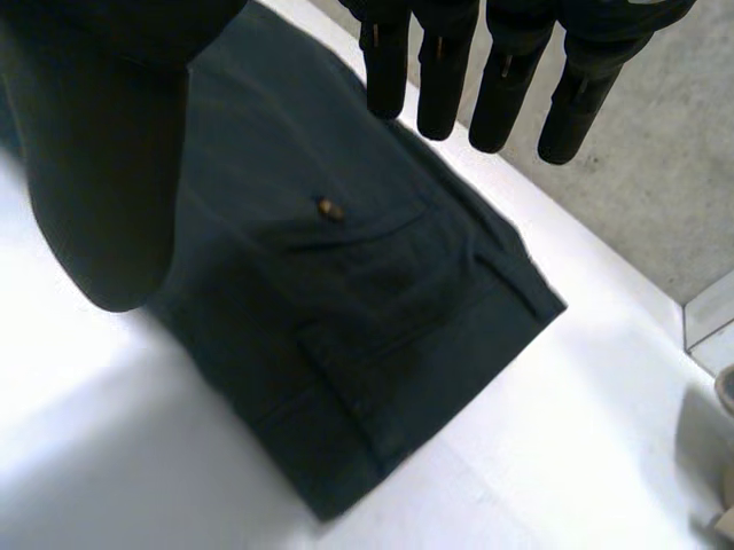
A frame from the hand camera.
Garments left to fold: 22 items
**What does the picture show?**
A dark garment with a pocket and a small brownish button lies on a white surface beneath a black robotic hand.

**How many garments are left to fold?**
22 items

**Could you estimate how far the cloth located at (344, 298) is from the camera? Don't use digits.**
Twenty centimetres.

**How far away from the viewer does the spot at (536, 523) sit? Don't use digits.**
Twenty-one centimetres.

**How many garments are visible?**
Just one.

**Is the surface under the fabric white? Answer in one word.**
Yes

